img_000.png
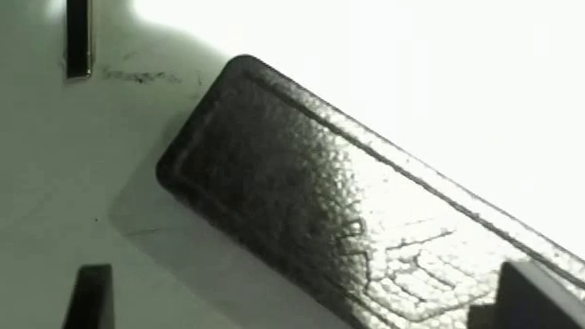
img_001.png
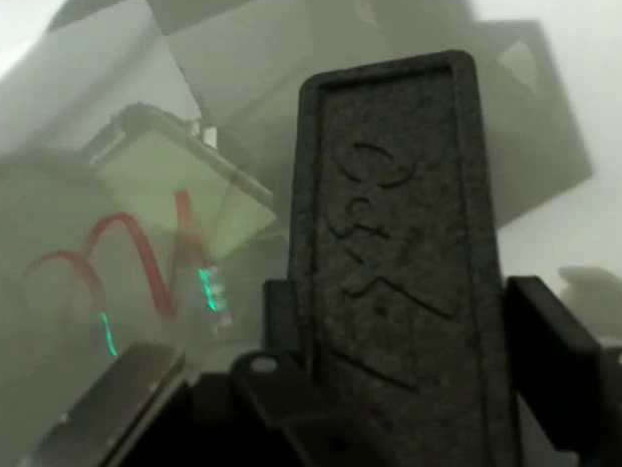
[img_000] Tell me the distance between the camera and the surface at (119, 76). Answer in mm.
Close to 257mm.
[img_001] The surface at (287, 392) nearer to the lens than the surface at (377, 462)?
No
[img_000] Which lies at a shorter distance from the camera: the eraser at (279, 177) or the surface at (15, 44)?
The eraser at (279, 177) sits closer.
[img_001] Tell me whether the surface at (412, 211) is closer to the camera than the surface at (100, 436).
No
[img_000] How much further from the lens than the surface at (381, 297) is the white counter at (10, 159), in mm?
The white counter at (10, 159) sits 55mm further back.
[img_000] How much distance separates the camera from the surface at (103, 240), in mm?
About 249mm from the camera.
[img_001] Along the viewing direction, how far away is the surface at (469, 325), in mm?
158mm from the camera.
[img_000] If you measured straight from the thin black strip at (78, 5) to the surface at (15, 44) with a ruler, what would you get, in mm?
My estimate is 30mm.
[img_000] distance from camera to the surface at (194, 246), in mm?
Its depth is about 243mm.
